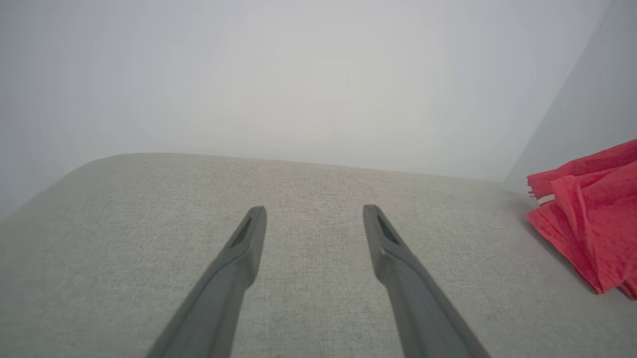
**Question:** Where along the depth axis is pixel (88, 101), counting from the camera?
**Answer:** 0.513 metres

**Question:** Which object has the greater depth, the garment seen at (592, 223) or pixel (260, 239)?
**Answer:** the garment seen at (592, 223)

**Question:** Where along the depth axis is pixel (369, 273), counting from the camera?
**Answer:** 0.227 metres

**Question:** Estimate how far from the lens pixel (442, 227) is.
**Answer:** 0.296 metres

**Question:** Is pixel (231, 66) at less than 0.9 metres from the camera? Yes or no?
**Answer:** yes

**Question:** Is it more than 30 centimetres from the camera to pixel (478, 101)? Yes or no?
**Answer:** yes

